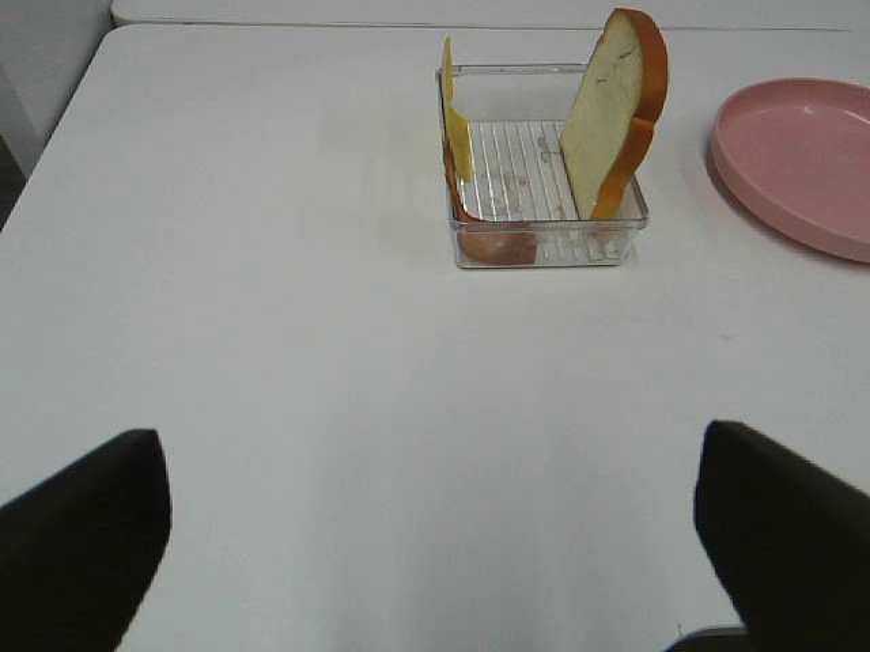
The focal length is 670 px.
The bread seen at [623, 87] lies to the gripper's right.
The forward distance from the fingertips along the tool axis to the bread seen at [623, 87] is 0.36m.
